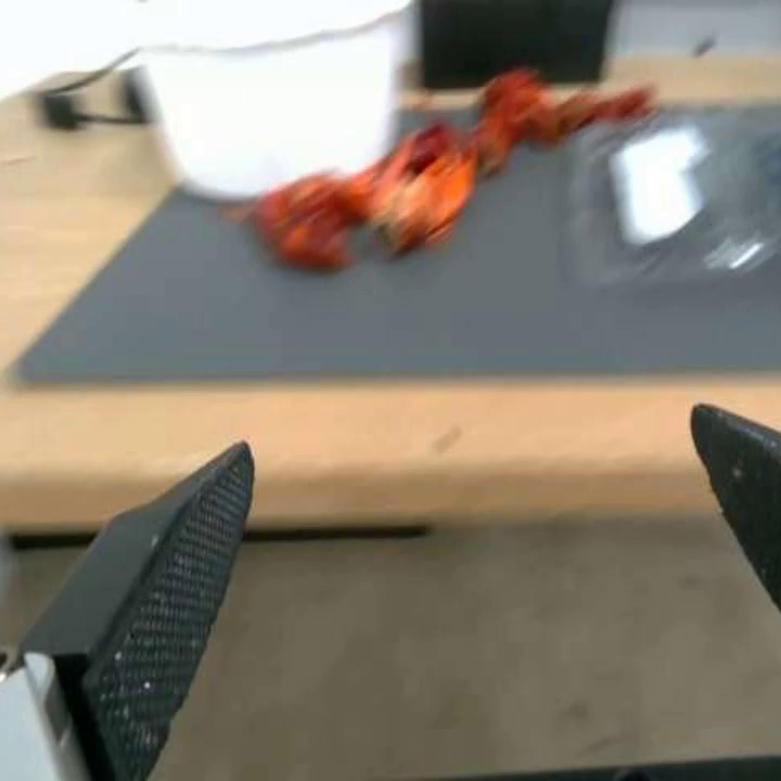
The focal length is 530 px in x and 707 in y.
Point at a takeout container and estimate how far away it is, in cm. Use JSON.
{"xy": [271, 93], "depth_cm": 34.8}
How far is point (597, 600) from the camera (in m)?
1.095
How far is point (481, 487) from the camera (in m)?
0.215
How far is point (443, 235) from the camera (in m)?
0.356
